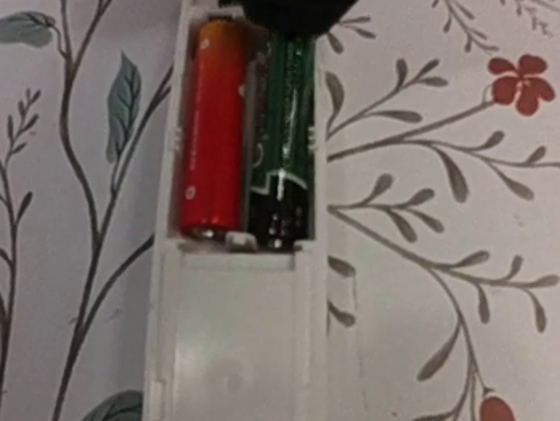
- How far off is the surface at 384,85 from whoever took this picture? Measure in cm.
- Approx. 12 centimetres.
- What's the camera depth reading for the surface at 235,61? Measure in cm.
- Approx. 10 centimetres.
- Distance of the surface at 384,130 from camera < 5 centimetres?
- No.
